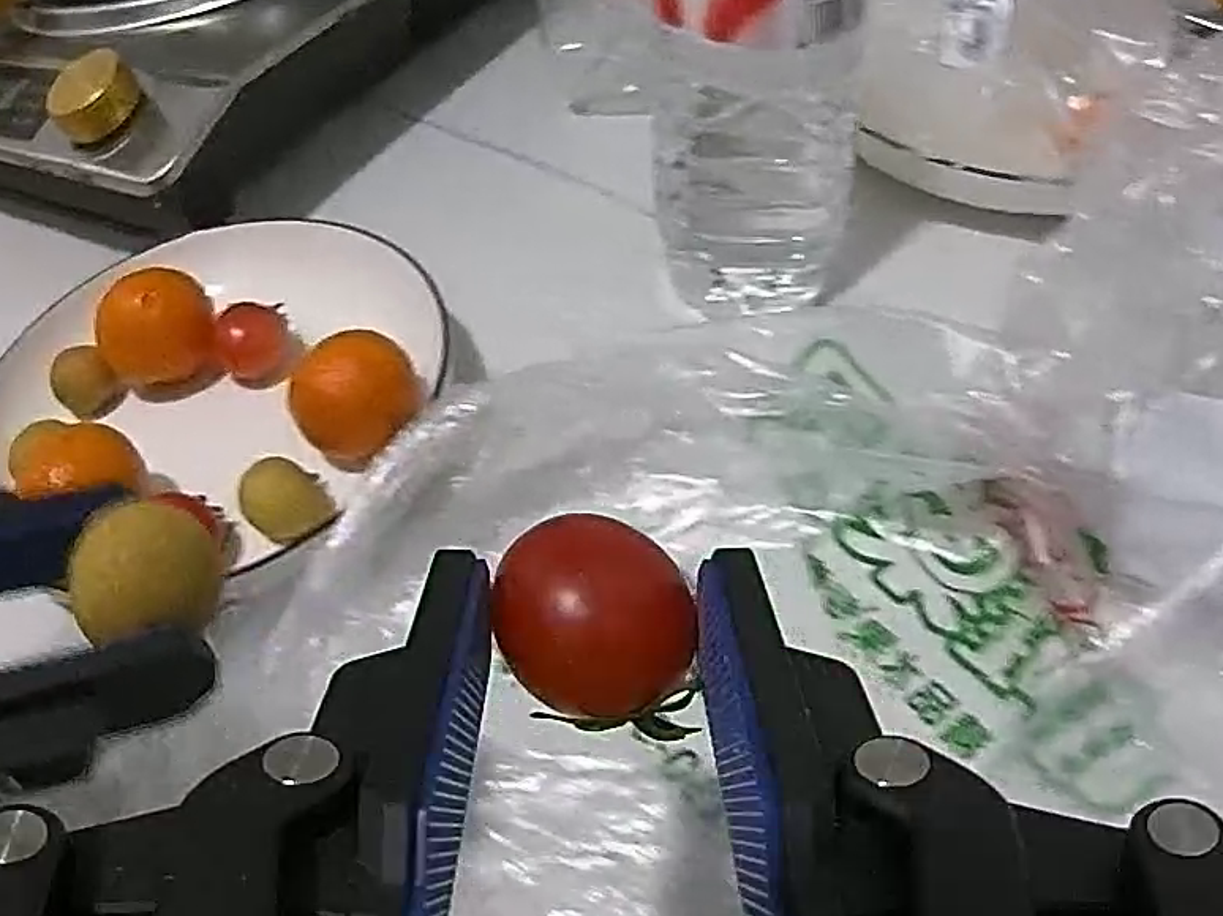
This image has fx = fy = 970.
The real-world distance between the red tomato at <590, 610> and the white plate at <327, 275> is approximately 26.5cm.
For the red tomato at <590, 610>, the width is 2.8cm.
The scene depth at the white plate at <327, 275> is 35.6cm.
